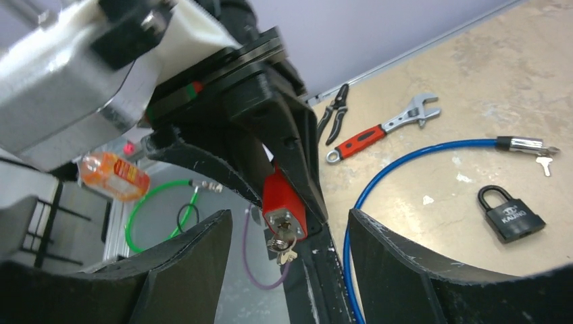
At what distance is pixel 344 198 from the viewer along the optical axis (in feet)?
1.878

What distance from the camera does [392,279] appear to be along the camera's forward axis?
75 millimetres

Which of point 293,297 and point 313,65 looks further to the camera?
point 313,65

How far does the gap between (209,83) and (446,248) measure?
46.3 centimetres

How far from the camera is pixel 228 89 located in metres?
0.123

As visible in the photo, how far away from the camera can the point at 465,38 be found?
648 millimetres

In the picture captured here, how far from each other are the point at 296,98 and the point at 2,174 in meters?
3.070

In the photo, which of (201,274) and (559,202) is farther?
(559,202)

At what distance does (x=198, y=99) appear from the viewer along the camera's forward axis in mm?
126

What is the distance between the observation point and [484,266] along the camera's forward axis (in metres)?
0.426

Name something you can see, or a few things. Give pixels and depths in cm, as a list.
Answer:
- pliers (334,121): 66.9 cm

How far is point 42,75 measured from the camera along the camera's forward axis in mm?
70

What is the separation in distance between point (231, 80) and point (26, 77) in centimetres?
6.5

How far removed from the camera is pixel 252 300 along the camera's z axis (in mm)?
539

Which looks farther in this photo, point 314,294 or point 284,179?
point 314,294

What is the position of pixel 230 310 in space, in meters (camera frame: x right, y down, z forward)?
(-0.114, 0.271, 0.545)

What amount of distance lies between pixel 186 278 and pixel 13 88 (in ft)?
0.209

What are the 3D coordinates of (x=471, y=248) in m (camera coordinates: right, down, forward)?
(0.275, 0.126, 0.444)
